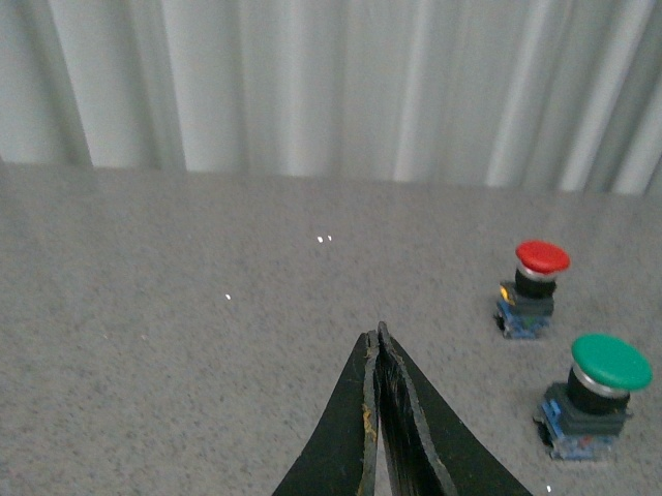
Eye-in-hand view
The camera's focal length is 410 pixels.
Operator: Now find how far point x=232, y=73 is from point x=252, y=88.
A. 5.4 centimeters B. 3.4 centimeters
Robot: B
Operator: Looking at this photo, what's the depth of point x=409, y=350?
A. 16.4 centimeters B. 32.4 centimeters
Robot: B
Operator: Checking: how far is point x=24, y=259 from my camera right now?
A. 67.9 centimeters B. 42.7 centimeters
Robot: B
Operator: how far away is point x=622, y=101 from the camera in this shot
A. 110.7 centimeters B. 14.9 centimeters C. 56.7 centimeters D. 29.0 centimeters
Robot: C
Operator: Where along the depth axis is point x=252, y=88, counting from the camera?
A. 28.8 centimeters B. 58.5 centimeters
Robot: B
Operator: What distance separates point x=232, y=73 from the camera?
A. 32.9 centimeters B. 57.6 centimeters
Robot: B
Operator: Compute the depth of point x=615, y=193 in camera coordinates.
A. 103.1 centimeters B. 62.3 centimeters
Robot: B
